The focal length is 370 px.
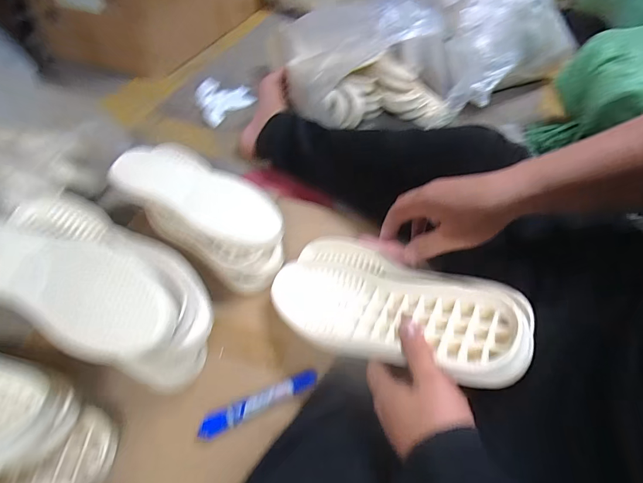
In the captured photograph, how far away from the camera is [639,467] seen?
221mm

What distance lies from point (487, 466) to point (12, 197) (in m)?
0.62

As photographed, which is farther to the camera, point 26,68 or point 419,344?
point 26,68

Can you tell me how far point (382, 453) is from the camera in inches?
12.07

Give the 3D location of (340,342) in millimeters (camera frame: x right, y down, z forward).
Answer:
(20, 107, 394)

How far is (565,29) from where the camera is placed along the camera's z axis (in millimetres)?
877

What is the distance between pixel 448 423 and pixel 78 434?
0.36 m

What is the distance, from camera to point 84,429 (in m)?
0.38

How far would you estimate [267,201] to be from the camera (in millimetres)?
519

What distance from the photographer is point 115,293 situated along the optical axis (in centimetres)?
35.2

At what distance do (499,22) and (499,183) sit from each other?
2.045ft

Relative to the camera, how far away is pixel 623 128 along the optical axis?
1.026 ft

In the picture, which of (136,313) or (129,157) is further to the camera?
(129,157)

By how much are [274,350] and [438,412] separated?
0.798 feet

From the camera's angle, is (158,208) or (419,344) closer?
(419,344)

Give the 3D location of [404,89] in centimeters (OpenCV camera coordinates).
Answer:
(17.6, -31.9, 78.5)

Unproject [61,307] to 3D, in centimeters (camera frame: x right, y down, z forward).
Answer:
(-24.9, 6.3, 35.6)

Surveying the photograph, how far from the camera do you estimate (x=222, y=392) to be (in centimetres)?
43.6

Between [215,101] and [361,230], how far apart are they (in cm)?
47.1

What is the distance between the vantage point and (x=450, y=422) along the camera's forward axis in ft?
0.84

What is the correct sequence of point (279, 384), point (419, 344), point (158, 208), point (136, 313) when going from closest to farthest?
point (419, 344) → point (136, 313) → point (279, 384) → point (158, 208)

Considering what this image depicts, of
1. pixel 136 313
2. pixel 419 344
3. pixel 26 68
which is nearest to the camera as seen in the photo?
pixel 419 344

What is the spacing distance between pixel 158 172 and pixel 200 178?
2.42 inches
